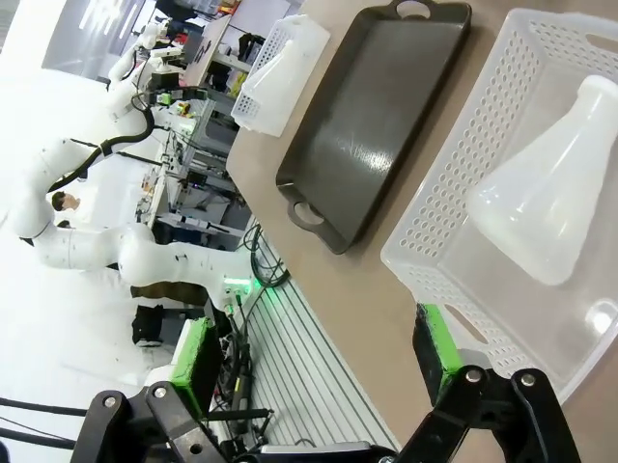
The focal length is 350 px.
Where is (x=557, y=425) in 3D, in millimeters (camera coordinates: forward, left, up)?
(69, -69, -52)

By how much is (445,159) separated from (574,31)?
182mm

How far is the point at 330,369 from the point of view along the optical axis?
2.273ft

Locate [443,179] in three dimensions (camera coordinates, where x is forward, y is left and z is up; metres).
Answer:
(0.311, -0.127, 0.057)

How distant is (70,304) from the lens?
266.5 cm

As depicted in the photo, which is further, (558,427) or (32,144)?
(32,144)

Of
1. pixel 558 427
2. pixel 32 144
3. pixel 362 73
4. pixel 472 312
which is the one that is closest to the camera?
pixel 558 427

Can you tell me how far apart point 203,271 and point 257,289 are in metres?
0.163

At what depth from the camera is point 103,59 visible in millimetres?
4294

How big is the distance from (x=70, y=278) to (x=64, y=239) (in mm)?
2602

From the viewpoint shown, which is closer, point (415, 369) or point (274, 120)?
point (415, 369)

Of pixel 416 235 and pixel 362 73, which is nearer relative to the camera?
pixel 416 235

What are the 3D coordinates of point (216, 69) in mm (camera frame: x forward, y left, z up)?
(3674, 1088, 1992)

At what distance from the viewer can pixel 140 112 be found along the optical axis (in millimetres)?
793

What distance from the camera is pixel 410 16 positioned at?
1.522 feet

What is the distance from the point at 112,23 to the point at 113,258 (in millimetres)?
5352

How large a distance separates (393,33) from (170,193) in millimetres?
2881

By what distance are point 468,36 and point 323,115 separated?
31.2 cm

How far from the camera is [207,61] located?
82.33 inches

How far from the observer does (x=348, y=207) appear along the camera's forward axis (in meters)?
0.509

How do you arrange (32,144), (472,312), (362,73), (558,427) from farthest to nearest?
(32,144), (362,73), (472,312), (558,427)

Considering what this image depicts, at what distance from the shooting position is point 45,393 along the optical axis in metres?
2.066

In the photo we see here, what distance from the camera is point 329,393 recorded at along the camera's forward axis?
0.679 m
